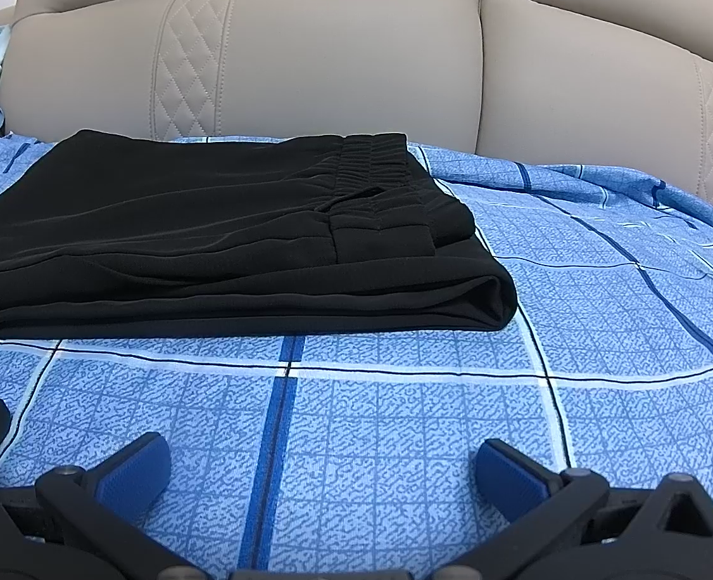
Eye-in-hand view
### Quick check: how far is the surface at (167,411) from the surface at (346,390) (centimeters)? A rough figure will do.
roughly 7 centimeters

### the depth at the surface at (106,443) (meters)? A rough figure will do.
roughly 0.14 meters

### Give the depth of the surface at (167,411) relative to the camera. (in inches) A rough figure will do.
roughly 6 inches

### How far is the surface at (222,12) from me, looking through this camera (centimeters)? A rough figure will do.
roughly 47 centimeters

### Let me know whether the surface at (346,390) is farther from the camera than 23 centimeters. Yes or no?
no

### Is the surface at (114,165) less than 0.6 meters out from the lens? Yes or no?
yes

